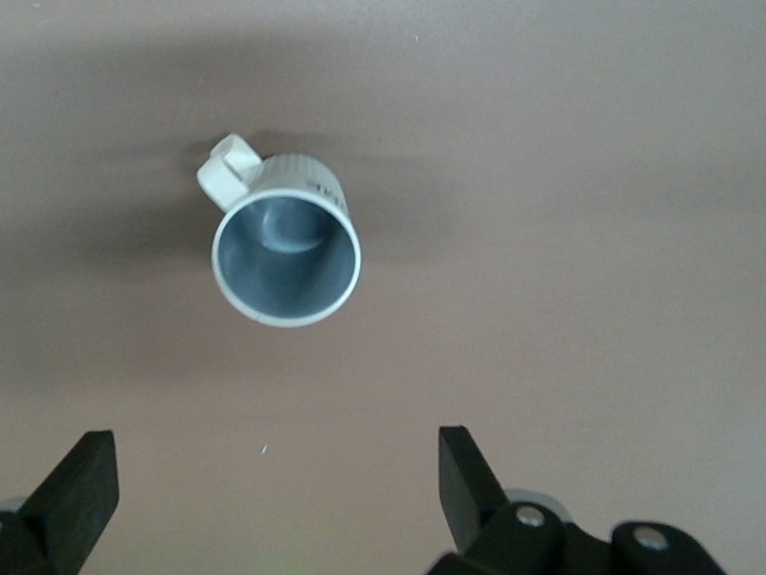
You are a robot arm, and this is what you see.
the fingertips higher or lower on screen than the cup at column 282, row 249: lower
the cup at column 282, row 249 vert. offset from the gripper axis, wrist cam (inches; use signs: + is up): +0.9
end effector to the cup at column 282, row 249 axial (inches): 9.8
